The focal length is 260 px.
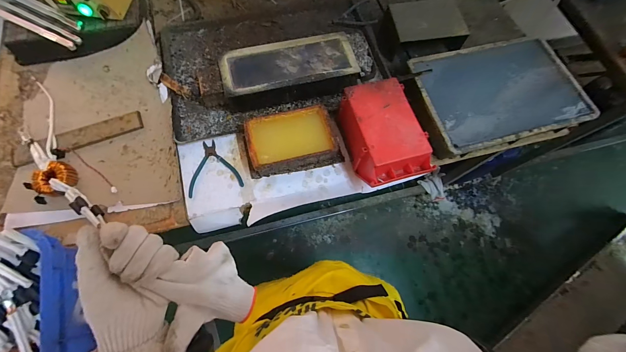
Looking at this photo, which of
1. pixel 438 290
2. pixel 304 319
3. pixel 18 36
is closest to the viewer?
pixel 304 319

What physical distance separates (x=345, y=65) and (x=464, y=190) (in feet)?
4.442

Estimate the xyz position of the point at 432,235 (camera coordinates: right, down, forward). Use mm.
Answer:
(693, 345, 1521)

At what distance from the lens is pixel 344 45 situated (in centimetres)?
70.2

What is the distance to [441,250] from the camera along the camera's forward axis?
4.913ft

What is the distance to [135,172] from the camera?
67.4 centimetres

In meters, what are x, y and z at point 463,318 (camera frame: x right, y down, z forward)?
(0.780, 0.736, 1.359)

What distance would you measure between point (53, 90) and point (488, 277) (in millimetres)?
2085

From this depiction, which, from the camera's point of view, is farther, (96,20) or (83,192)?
(96,20)

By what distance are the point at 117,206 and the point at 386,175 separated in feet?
2.124

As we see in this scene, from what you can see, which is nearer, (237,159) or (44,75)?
(237,159)

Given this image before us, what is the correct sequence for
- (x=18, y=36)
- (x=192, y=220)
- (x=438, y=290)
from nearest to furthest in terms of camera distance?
(x=192, y=220)
(x=18, y=36)
(x=438, y=290)

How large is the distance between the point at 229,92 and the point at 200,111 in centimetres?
13.3

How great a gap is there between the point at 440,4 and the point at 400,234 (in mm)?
1126

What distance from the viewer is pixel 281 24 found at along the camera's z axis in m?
0.818

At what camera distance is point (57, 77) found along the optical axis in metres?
0.752

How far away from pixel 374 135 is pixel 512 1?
130.6 centimetres

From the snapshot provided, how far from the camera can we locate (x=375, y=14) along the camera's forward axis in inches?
34.82

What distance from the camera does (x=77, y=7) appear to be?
71.4 cm

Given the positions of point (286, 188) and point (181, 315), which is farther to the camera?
point (286, 188)

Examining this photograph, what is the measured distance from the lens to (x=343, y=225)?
1.478 m

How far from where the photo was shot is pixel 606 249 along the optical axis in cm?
144.1

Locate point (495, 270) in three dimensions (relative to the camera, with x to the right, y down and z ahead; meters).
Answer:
(1.069, 0.553, 1.536)
